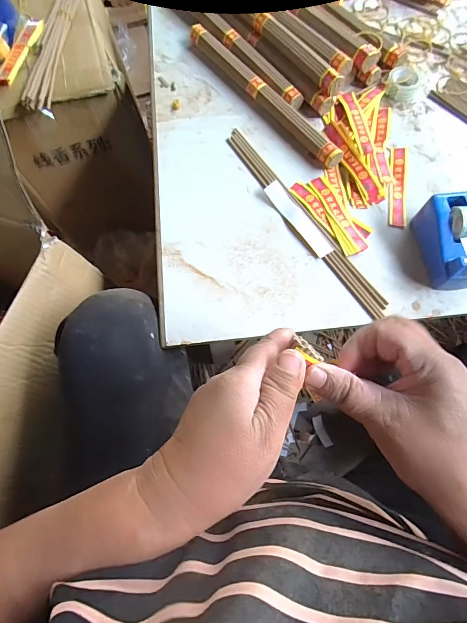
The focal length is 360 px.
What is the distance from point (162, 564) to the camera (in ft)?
0.590

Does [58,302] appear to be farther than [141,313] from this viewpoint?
Yes

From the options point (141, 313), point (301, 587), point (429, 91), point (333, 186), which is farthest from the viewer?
point (429, 91)

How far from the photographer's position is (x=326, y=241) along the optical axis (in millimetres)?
434

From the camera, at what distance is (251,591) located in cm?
15.1

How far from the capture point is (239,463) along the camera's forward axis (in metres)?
0.180

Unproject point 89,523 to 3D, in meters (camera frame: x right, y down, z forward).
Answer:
(-0.075, 0.110, 0.186)

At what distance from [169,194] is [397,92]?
355mm

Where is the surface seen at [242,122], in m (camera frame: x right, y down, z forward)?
(0.013, -0.268, 0.506)

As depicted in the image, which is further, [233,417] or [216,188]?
[216,188]

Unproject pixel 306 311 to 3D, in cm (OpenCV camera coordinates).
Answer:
(8.3, 0.0, 40.7)

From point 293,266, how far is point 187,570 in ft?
1.070

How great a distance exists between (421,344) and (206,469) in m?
0.133

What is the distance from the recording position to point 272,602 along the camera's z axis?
0.153 metres

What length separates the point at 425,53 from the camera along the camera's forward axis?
21.41 inches

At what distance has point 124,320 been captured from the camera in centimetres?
38.4

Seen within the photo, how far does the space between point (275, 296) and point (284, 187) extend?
148 millimetres

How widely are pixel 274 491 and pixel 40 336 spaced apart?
0.361 meters

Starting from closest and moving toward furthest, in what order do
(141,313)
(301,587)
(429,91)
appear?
(301,587) < (141,313) < (429,91)

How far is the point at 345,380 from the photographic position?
209mm

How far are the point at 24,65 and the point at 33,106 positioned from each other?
0.330 feet

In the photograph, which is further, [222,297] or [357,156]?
[357,156]

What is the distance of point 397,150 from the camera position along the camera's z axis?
1.572 feet
